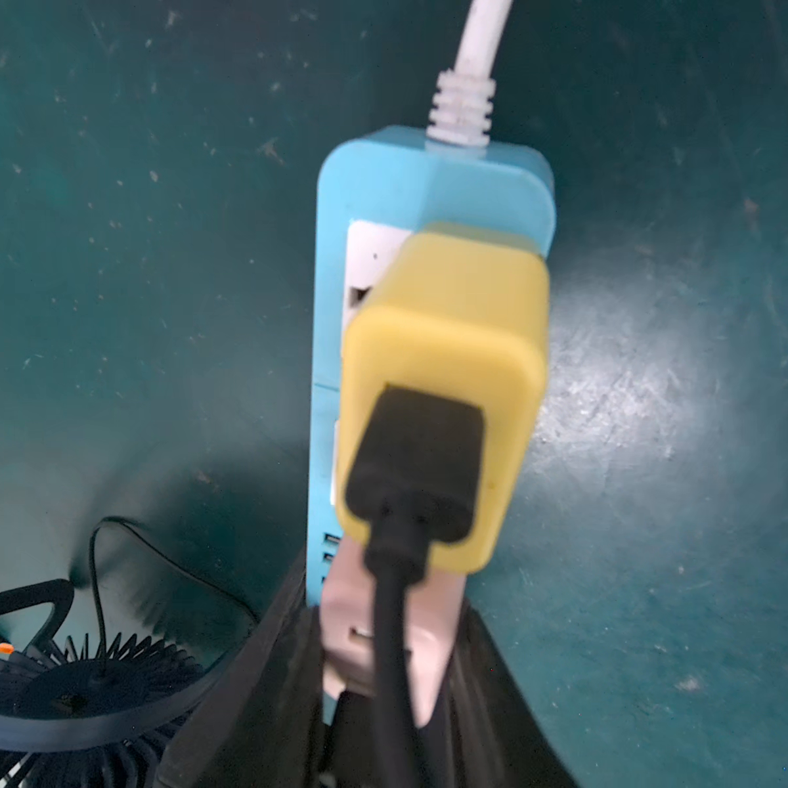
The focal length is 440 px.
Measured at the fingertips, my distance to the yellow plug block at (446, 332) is 2.7 in.
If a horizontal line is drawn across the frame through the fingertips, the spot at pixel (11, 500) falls above it.
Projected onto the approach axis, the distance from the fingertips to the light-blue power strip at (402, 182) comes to 1.2 in.
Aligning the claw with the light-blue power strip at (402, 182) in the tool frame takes 0.2 in to the right and 3.2 in up.
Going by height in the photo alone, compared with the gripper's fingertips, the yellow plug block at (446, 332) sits higher.
